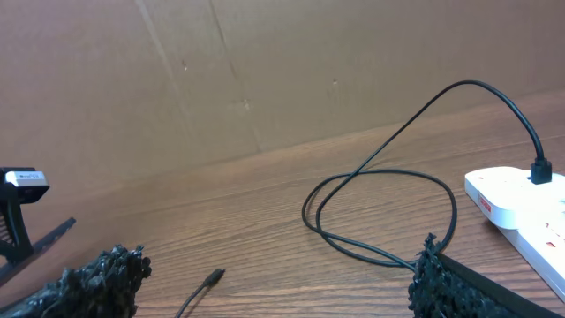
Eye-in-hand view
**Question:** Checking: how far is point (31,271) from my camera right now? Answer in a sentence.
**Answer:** The distance from the camera to point (31,271) is 487 mm.

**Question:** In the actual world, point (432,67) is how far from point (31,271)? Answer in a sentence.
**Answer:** In the real scene, point (432,67) and point (31,271) are separated by 809 mm, point to point.

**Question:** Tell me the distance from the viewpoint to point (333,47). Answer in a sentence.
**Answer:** From the viewpoint of this photo, point (333,47) is 549 mm away.

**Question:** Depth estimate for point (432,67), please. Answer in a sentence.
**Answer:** Measured from the camera, point (432,67) is 544 mm away.

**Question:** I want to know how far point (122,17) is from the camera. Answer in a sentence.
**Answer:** In this image, the depth of point (122,17) is roughly 568 mm.

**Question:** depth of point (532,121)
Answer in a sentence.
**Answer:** The distance between the lens and point (532,121) is 457 mm.

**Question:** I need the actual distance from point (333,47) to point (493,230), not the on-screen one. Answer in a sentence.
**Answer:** Measured in 3D, the distance from point (333,47) to point (493,230) is 401 mm.

